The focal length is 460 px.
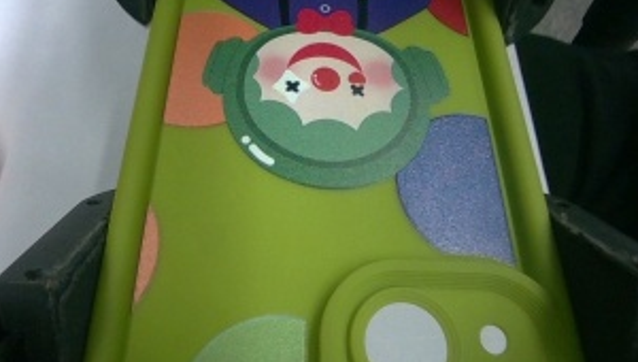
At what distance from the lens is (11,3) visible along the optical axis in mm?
185

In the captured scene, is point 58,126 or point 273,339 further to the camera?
point 58,126

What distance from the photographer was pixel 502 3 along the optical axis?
0.098 m

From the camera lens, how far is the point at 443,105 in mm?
87

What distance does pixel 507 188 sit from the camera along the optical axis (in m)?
0.081

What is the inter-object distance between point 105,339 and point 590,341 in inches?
2.74

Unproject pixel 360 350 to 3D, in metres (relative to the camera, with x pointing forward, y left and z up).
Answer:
(0.064, -0.006, -0.023)

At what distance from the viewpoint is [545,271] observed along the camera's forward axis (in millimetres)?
74

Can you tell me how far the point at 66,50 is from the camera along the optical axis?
18.1 cm

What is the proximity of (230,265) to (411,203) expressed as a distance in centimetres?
3.1

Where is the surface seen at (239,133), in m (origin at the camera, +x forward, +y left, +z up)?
(0.080, 0.014, 0.008)

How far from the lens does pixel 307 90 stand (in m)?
0.085

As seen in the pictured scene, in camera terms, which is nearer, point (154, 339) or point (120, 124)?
point (154, 339)

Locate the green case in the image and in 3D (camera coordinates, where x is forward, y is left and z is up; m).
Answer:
(296,248), at (0.072, 0.004, -0.011)

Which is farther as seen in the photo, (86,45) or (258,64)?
(86,45)

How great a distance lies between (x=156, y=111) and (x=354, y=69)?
0.122 feet

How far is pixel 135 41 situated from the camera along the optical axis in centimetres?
18.8
